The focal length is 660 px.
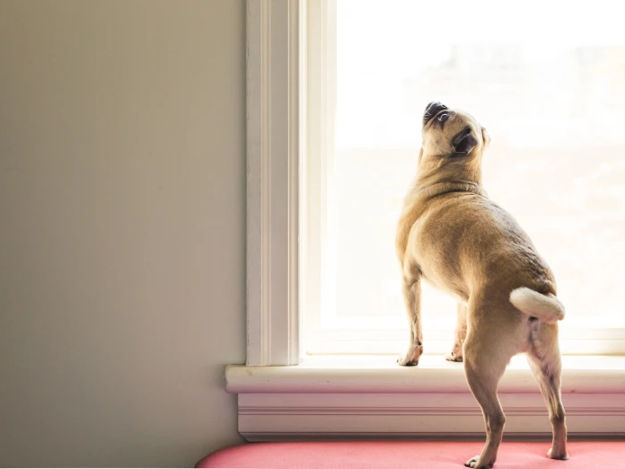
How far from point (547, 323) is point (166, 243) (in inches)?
28.7

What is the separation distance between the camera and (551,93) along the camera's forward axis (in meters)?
1.49

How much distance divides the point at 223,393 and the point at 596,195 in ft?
3.06

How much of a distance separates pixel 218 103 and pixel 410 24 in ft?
1.62

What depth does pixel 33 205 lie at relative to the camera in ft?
4.32

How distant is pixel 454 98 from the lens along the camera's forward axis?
4.89ft

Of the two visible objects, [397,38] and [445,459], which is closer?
[445,459]

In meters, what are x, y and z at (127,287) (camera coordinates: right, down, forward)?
(-0.37, 0.11, 1.32)

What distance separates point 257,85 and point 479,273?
57 centimetres

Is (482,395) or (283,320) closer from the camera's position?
(482,395)

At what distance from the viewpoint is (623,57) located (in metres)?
1.49

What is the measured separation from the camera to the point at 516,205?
1499mm

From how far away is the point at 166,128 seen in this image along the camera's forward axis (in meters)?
1.32

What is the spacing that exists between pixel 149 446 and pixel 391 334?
22.1 inches

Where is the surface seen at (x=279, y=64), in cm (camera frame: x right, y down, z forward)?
(-6, -34, 131)

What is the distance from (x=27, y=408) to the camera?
4.35 feet

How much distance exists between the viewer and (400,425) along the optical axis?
1320 mm

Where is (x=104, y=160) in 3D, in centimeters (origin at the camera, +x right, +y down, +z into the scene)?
(-41, -15, 132)

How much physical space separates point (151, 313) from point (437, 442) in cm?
62

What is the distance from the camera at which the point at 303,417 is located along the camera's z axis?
1.32 metres

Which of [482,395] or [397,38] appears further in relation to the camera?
[397,38]
